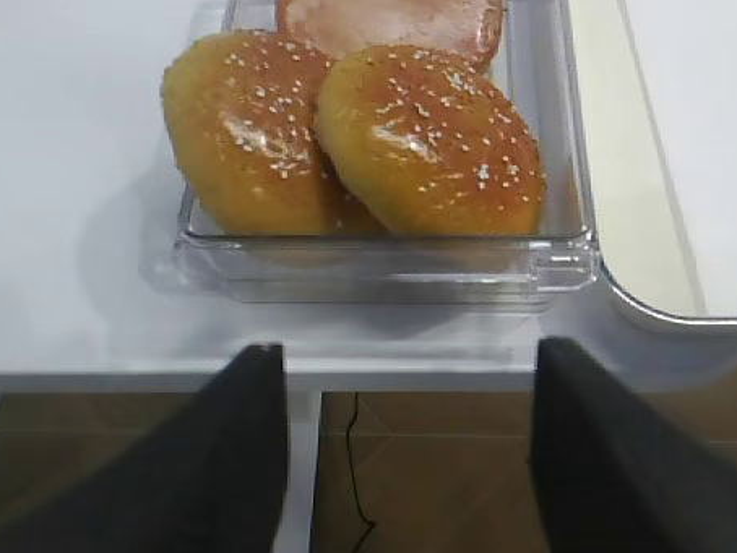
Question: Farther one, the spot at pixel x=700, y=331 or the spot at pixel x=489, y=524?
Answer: spot at pixel x=489, y=524

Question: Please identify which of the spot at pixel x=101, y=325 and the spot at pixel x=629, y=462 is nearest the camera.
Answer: spot at pixel x=629, y=462

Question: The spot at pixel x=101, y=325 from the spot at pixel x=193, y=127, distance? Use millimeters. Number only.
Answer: 85

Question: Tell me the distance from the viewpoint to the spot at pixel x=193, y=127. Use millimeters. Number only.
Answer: 265

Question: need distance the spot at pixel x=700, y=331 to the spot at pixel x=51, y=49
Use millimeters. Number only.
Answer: 318

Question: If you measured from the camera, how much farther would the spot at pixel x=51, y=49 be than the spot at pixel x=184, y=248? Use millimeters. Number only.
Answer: 124

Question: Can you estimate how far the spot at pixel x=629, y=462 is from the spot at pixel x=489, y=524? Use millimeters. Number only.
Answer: 982

